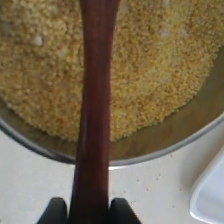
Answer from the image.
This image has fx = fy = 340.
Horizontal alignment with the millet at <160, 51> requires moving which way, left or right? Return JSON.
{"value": "right"}

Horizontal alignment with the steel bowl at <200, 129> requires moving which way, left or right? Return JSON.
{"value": "right"}

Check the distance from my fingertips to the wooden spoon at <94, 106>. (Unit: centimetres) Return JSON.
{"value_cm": 4.3}

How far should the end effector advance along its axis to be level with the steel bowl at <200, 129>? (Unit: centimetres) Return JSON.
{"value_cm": 2.8}

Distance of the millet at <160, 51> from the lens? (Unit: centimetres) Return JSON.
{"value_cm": 13.5}

